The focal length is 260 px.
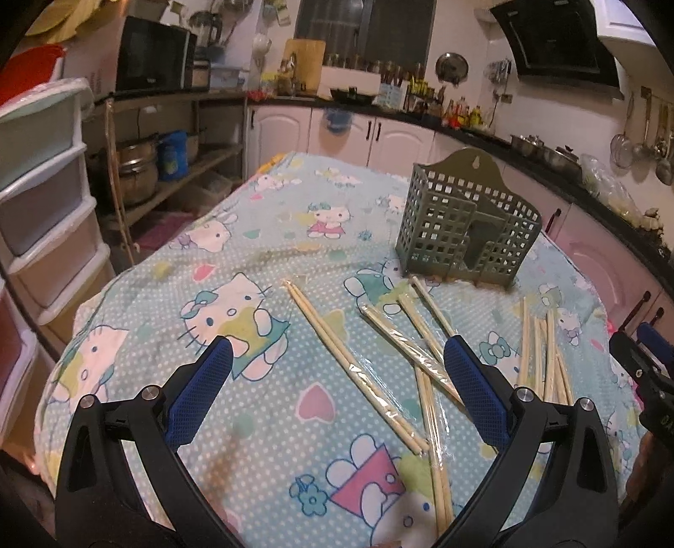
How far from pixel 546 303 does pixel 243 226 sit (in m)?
0.46

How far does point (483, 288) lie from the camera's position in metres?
0.31

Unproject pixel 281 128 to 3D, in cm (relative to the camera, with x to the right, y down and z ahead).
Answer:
(-35.5, -90.1, 146.8)

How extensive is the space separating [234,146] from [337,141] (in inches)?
26.10

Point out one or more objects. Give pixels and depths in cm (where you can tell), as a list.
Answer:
- cartoon-cat tablecloth (236, 270): 26.5 cm
- olive-green lattice utensil holder (468, 233): 28.5 cm
- plastic drawer tower (38, 219)

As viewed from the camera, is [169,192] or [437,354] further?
[169,192]

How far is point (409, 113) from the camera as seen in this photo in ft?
5.62

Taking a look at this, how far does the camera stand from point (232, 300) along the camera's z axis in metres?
0.23

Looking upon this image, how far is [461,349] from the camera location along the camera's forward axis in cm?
9.5

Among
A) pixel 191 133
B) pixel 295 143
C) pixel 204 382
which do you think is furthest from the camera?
pixel 295 143

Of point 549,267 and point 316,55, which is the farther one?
point 316,55

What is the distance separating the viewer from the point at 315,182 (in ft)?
1.74

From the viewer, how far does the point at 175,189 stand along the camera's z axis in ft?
2.73

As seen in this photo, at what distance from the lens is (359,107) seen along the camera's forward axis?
1.40m

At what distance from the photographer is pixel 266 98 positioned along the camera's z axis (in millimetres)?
1348

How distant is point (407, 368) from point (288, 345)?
10.2cm

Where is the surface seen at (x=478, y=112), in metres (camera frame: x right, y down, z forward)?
(1.132, -1.242, 1.563)

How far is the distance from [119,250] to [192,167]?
0.58m
